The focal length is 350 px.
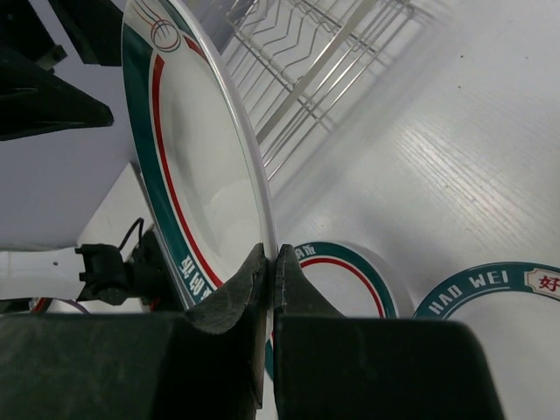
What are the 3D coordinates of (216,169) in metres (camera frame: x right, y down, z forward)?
(-0.041, -0.023, 0.202)

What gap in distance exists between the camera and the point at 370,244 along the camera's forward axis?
1.338 feet

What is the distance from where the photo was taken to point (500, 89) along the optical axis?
13.90 inches

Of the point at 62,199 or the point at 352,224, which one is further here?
the point at 62,199

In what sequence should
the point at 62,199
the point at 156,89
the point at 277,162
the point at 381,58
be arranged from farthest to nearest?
1. the point at 62,199
2. the point at 277,162
3. the point at 381,58
4. the point at 156,89

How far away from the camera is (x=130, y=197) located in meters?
0.746

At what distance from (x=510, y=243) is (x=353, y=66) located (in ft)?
0.975

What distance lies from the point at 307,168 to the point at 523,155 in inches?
9.96

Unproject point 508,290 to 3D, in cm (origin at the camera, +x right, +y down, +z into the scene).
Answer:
(20.3, 7.5, 31.2)

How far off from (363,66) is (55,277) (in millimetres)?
516

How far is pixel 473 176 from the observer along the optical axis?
353mm

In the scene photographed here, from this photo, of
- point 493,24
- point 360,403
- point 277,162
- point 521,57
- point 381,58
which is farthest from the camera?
point 277,162

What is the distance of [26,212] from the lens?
74.0 cm

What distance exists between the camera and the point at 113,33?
23.2 cm

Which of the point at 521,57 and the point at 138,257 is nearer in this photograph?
the point at 521,57

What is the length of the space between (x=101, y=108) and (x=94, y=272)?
15.93 inches

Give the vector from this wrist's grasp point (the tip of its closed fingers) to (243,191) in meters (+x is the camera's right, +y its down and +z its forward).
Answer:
(-0.018, -0.028, 0.038)

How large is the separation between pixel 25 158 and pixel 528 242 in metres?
0.816

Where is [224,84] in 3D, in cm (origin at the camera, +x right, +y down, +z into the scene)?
(-2.3, -4.5, 12.4)

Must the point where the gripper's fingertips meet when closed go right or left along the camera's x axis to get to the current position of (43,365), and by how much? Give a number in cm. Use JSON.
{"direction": "left", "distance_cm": 1.7}

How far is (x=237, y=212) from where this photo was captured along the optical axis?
0.199m

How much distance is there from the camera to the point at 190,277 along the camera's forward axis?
260 millimetres

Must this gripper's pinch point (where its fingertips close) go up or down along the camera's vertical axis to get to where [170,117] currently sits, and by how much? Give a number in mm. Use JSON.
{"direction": "up", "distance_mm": 77}

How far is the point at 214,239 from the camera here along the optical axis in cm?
23.1

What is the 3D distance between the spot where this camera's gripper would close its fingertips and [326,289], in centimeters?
29.8

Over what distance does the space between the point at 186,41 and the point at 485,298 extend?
0.331 m

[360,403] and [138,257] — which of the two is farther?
[138,257]
